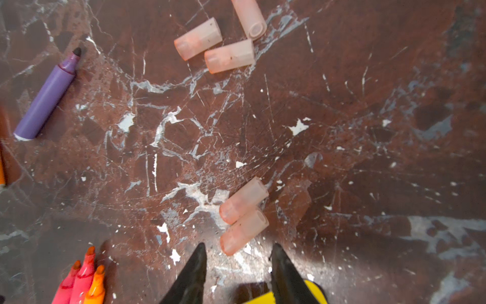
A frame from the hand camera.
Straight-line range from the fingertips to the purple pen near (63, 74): 23.3 centimetres.
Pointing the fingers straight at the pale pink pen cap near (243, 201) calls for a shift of 0.7 centimetres to the right and 0.4 centimetres up.
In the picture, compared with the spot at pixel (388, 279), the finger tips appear higher.
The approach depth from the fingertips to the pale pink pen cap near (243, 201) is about 3.3 centimetres.
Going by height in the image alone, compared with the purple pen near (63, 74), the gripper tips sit lower.
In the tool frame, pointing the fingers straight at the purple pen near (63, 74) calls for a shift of 17.6 centimetres to the left and 7.7 centimetres up.
